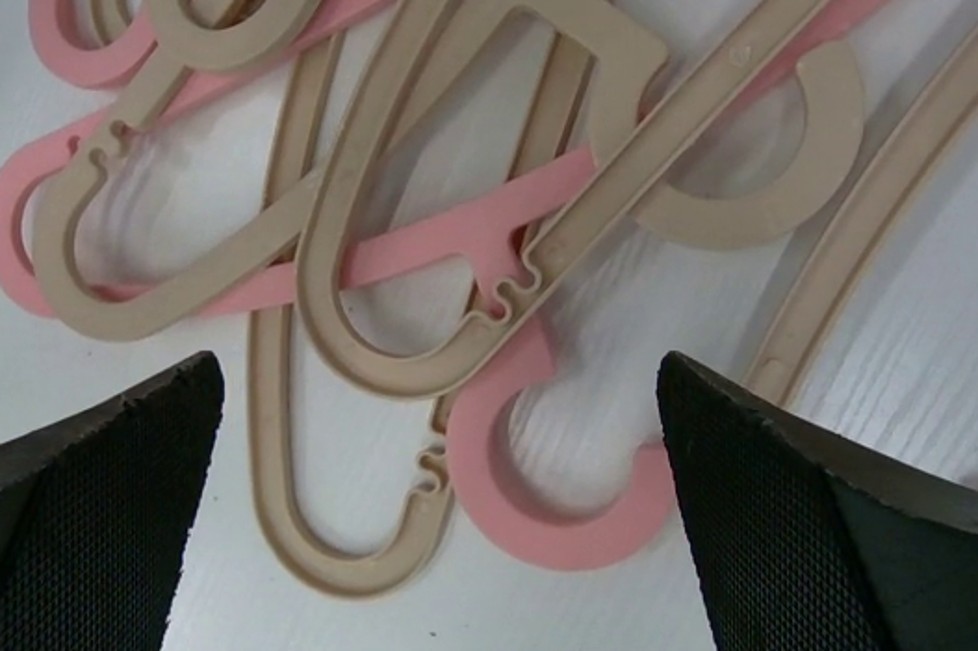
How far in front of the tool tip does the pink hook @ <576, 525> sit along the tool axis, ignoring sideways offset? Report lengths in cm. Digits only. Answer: 1.0
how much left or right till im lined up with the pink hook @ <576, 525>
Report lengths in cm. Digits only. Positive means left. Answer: -4.5
